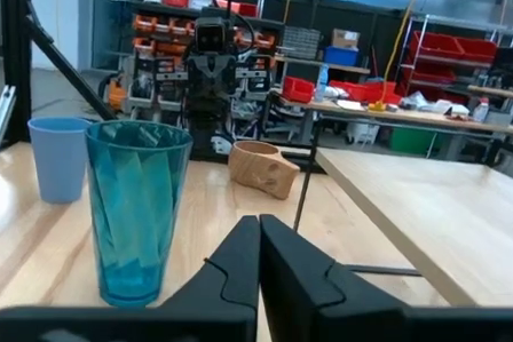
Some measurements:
Question: What's the horizontal offset of the blue cup near x=66, y=172 from the tool tip in this view?
A: right 216 mm
B: left 216 mm
Answer: B

Question: How much more forward travel do the fingers need to be level with the blue cup near x=66, y=172?
A: 362 mm
B: 232 mm
C: 887 mm
D: 567 mm
Answer: A

